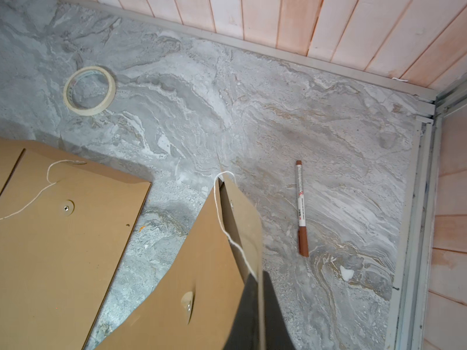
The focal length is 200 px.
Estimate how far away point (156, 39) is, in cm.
40.1
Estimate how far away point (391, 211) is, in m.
0.314
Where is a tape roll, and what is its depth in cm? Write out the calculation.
Position in the image: (88, 71)
Edges: (71, 109), (108, 72)
Apparent span = sqrt((108 - 71)**2 + (109 - 72)**2) = 52 px
Real span ~ 9.4 cm
Distance = focal length * real span / apparent span = 200 * 9.4 / 52 = 36.2 cm
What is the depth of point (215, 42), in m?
0.395
